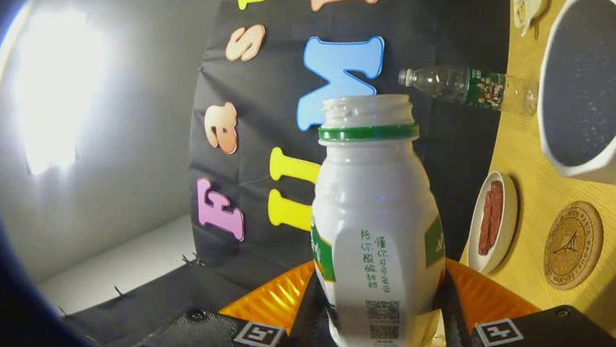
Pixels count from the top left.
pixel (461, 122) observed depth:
56 cm.
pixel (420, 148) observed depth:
63 cm.
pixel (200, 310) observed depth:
8 cm.
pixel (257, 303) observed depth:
10 cm.
